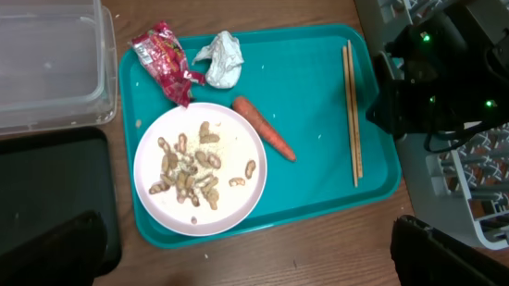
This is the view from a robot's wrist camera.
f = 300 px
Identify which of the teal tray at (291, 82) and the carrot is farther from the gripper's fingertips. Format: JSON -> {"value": "teal tray"}
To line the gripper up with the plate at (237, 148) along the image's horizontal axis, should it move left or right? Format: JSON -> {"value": "left"}
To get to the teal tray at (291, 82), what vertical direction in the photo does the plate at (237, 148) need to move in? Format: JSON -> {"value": "up"}
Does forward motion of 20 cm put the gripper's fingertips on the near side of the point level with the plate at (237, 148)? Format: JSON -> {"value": true}
